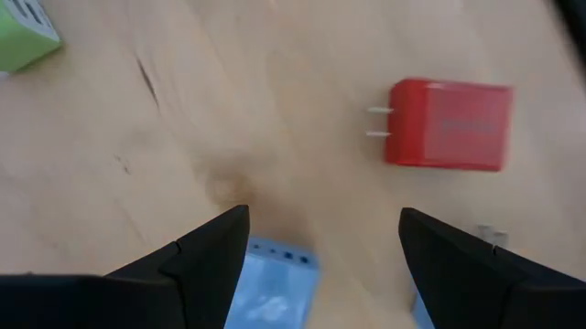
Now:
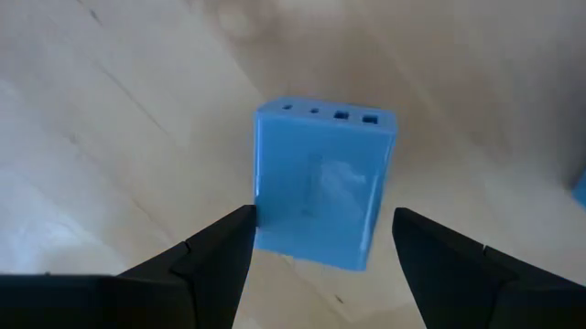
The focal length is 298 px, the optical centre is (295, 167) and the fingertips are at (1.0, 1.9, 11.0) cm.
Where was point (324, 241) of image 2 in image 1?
out of view
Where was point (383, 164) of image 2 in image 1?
[309, 297]
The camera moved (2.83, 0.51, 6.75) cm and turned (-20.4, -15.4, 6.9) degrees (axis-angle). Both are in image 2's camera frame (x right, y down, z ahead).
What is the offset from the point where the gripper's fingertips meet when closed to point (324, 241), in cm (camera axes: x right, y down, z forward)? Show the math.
Same point in image 1: out of view, so can't triangulate
Depth ≈ 10.4 cm
Right of the camera = (x − centre x) × depth ÷ focal length = (324 − 295) × 10.4 ÷ 298 = 1.0 cm
Down from the camera = (y − centre y) × depth ÷ focal length = (241 − 167) × 10.4 ÷ 298 = 2.6 cm
Offset = (right, down, depth) − fingertips = (1.0, 2.6, 10.4) − (1.0, 1.9, 11.0) = (0.0, 0.7, -0.6) cm
Between the fingers? yes
